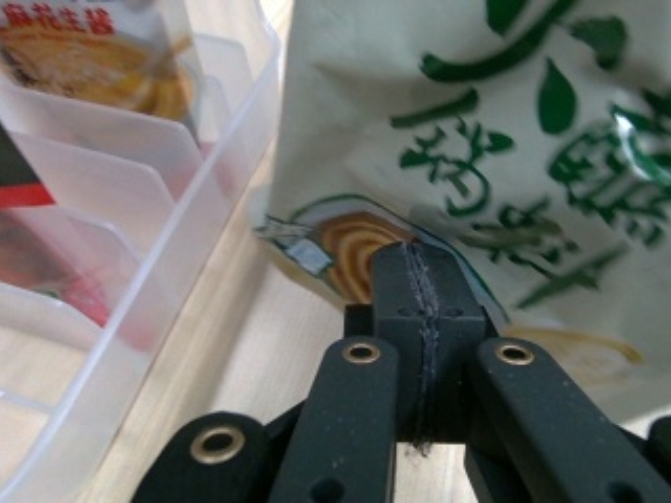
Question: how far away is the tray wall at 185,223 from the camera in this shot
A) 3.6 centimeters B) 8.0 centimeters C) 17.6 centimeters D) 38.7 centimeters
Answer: C

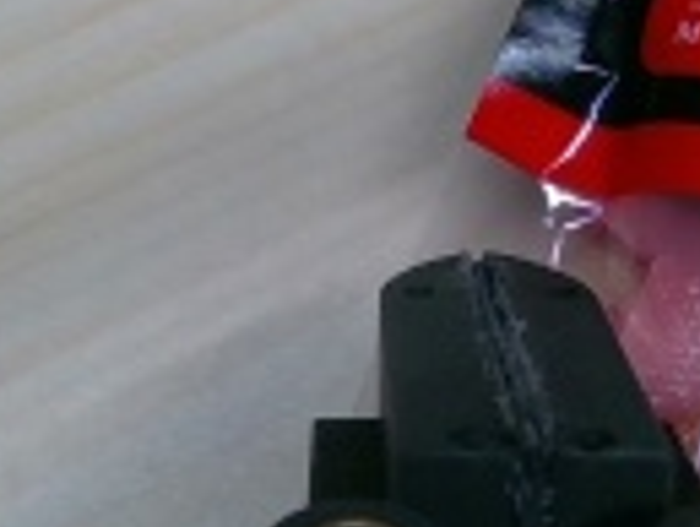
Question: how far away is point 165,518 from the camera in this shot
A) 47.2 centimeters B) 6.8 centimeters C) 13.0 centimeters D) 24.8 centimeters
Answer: C

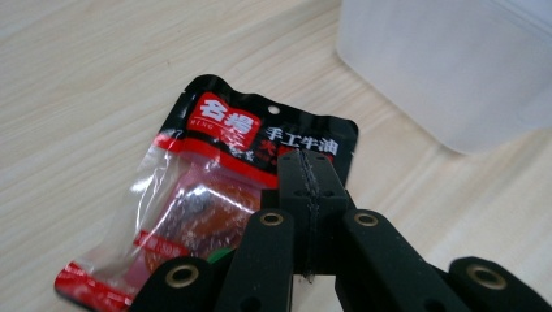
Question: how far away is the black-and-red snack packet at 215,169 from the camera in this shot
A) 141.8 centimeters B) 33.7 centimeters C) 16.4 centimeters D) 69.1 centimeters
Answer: C

